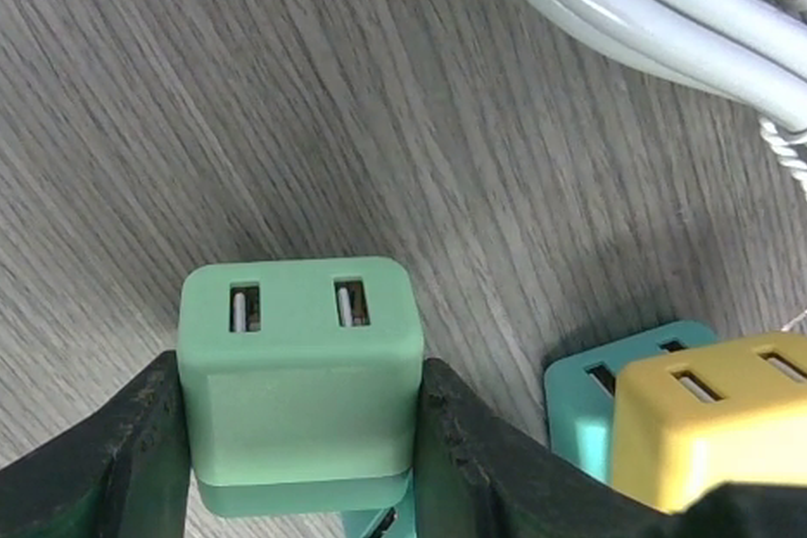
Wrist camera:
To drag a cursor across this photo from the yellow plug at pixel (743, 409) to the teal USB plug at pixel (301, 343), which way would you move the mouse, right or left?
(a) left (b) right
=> a
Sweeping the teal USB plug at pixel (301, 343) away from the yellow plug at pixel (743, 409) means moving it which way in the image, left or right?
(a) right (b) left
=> b
